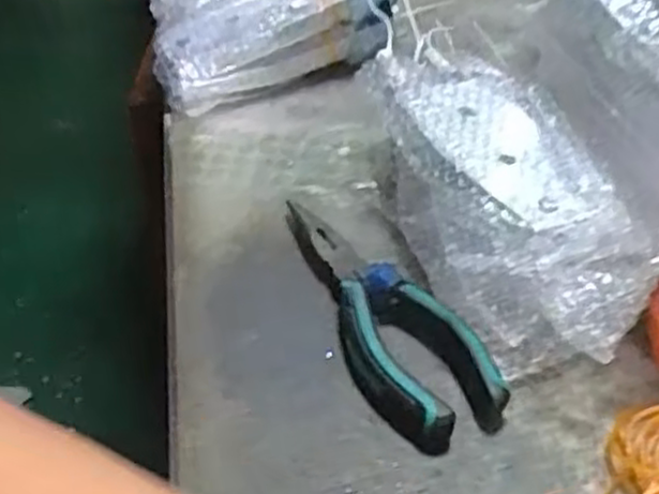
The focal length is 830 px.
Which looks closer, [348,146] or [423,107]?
[423,107]

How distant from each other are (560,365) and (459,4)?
341 millimetres

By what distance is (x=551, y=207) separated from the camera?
1.196 feet

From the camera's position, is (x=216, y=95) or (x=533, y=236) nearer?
(x=533, y=236)

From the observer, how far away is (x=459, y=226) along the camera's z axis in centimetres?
38.1

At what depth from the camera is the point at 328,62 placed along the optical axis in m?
0.545

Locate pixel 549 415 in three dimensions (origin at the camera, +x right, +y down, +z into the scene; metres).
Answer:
(0.095, 0.073, 0.360)

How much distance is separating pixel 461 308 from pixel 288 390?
3.51 inches

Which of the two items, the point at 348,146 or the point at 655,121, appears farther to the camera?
the point at 348,146

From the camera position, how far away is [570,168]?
384mm

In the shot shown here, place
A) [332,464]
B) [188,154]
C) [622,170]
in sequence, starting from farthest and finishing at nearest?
[188,154] > [622,170] > [332,464]

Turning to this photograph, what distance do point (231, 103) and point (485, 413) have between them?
0.263 m

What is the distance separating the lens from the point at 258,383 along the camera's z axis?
362 mm

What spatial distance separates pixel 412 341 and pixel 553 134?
121 mm

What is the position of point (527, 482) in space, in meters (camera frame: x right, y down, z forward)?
(0.081, 0.096, 0.336)

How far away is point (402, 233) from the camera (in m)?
0.431

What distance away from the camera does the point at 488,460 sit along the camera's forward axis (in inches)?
13.49

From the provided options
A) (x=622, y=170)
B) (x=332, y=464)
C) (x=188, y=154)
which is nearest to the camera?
(x=332, y=464)

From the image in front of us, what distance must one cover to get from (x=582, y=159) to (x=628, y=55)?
5.1 centimetres

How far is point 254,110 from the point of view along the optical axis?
52.1cm

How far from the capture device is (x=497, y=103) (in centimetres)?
42.9

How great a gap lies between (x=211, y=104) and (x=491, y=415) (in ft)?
0.881

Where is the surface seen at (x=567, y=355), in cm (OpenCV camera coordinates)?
(10.8, 5.0, 37.8)
